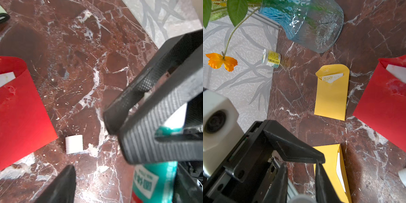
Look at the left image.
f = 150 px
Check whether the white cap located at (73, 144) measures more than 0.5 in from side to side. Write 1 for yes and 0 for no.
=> 1
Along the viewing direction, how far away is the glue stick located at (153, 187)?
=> 3.0 in.
